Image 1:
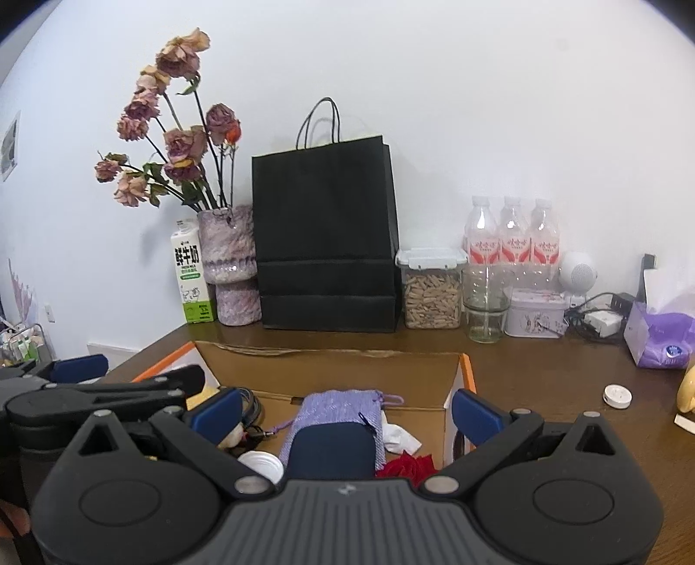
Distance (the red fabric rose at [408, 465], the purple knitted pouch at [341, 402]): 11.9cm
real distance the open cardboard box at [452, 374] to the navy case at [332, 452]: 14.6cm
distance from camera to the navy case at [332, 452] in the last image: 23.7cm
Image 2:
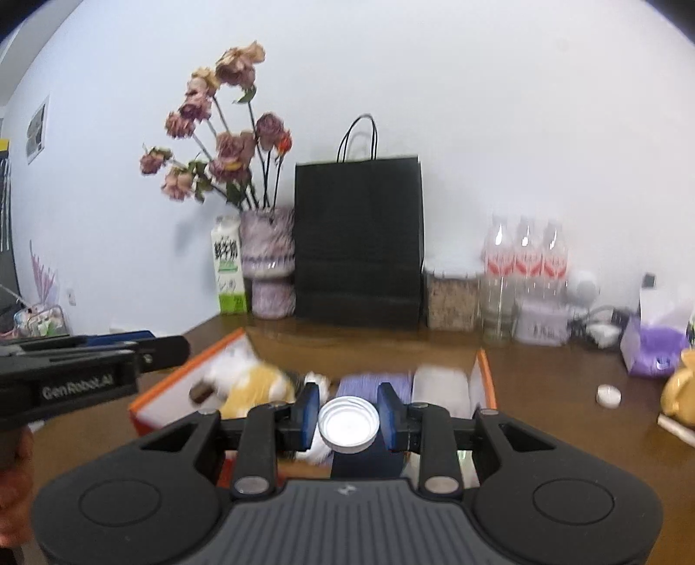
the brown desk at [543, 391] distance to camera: 38.2cm
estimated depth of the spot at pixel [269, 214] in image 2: 62.3cm
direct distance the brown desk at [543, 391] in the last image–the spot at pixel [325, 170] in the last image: 53.6cm
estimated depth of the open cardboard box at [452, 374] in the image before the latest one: 31.1cm
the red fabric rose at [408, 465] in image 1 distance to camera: 21.7cm
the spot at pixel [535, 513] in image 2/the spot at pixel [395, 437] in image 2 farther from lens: the spot at pixel [395, 437] in image 2
